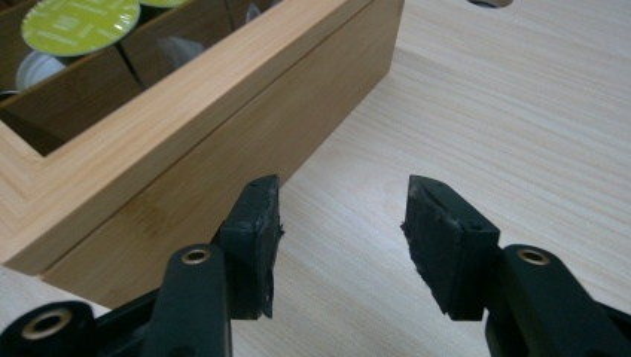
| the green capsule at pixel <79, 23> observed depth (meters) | 0.153 |
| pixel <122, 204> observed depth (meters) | 0.101 |
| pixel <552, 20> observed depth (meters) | 0.297 |
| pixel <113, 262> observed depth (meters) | 0.111 |
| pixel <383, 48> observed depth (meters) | 0.219 |
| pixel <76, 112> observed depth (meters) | 0.151 |
